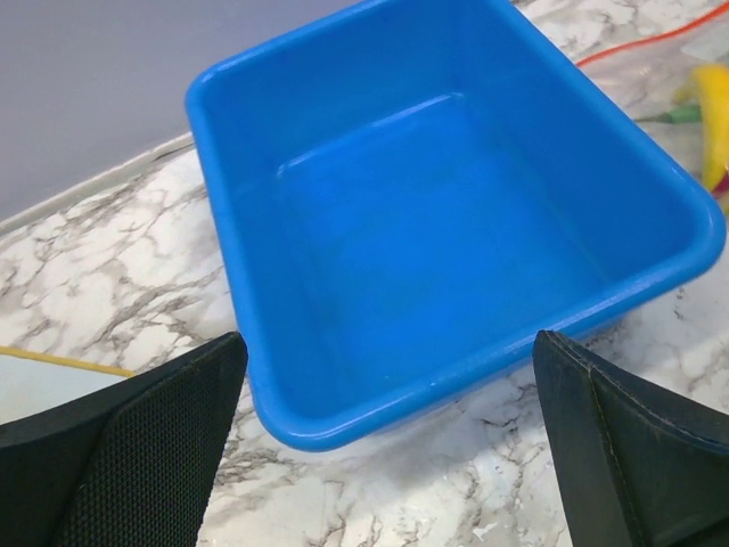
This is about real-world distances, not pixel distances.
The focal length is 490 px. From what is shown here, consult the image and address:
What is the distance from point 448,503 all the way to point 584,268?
0.741 ft

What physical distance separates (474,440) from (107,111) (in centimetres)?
55.3

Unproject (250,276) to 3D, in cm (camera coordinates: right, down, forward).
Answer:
(-7.8, 0.2, 35.0)

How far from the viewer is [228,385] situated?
0.137m

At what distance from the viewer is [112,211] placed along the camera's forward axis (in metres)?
0.619

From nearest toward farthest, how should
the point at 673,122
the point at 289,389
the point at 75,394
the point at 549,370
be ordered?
the point at 549,370, the point at 289,389, the point at 75,394, the point at 673,122

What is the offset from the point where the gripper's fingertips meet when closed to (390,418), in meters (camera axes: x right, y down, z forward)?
(0.007, 0.061, 0.126)

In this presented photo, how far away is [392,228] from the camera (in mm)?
492

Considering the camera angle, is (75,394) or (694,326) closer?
(694,326)

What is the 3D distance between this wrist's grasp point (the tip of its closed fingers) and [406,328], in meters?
0.287

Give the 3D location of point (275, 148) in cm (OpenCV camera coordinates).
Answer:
(-9.7, -13.7, 55.7)

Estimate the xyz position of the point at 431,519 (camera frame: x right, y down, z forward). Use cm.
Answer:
(4.9, 17.8, 35.2)

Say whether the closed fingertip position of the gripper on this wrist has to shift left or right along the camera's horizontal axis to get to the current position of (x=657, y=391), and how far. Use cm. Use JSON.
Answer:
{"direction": "right", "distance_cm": 5.0}

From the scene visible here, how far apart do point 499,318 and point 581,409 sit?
31.6 cm

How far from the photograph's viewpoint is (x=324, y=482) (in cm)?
38.6

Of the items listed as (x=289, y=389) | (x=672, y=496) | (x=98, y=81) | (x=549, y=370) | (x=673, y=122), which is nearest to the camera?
(x=672, y=496)

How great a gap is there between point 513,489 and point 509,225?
0.769 feet

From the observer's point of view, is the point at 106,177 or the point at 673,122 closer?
the point at 673,122

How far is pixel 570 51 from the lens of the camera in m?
0.564

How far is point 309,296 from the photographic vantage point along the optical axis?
467 millimetres

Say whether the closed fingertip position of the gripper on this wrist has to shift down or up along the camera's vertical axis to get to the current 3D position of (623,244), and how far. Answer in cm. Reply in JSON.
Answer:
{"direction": "up", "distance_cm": 4.3}

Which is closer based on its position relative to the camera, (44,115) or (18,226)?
(44,115)

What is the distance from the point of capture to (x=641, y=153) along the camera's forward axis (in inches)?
12.49

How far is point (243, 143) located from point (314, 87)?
95mm

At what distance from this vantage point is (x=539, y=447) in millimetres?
356

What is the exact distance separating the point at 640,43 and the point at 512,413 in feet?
1.505

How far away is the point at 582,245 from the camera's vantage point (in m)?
0.424
